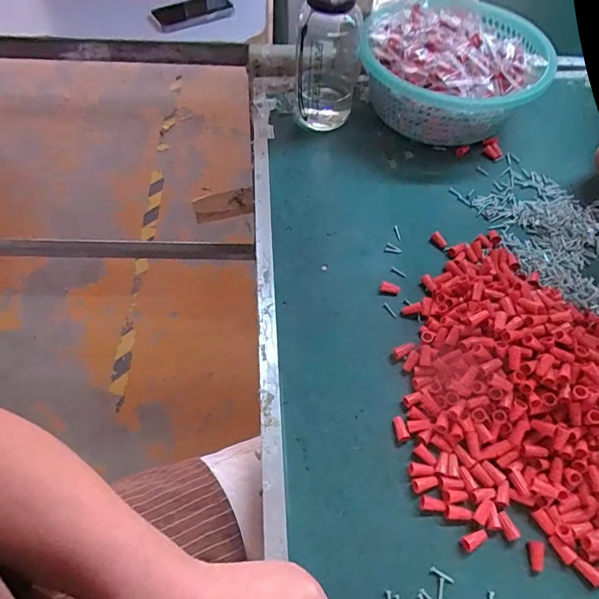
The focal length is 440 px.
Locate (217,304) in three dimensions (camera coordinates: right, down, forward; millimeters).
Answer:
(-249, 14, 1344)

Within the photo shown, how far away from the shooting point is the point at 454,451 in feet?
1.414

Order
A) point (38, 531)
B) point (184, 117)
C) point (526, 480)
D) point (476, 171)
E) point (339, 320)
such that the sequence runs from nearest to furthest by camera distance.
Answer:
point (38, 531) < point (526, 480) < point (339, 320) < point (476, 171) < point (184, 117)

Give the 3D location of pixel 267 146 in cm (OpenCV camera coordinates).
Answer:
(-4.8, -23.2, 66.7)

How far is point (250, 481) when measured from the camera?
44.7 centimetres

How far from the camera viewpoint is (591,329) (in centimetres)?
50.0

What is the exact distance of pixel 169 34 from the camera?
82.4cm

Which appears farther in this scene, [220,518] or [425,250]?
[425,250]

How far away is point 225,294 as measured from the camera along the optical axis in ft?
4.418

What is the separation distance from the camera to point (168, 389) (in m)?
1.289

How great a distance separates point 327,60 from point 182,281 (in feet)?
2.718

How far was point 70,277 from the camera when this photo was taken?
4.420 feet

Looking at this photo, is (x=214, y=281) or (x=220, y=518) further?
(x=214, y=281)

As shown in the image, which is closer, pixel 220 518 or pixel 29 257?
pixel 220 518

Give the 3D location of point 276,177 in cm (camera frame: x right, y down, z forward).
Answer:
(-3.3, -17.7, 63.7)

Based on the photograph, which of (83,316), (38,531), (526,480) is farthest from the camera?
(83,316)

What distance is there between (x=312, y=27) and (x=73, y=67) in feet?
5.519

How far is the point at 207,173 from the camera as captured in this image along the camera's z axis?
64.57 inches

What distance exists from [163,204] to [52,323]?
525 millimetres

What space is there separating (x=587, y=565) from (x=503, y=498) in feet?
0.255

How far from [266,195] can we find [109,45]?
0.449 meters

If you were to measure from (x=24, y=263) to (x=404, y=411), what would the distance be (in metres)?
1.279

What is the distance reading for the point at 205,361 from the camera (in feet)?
4.291
